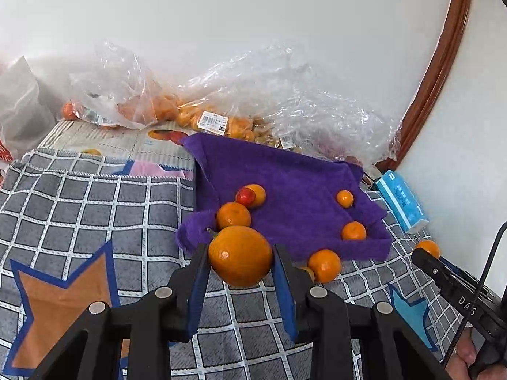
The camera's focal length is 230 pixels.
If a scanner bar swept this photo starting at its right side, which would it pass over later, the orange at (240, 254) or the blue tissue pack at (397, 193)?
The orange
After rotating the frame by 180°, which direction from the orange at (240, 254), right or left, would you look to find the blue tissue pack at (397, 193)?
Left
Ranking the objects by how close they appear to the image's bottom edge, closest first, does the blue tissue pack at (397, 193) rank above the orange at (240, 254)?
No
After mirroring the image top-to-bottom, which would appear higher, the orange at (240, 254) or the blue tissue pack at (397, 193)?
The orange
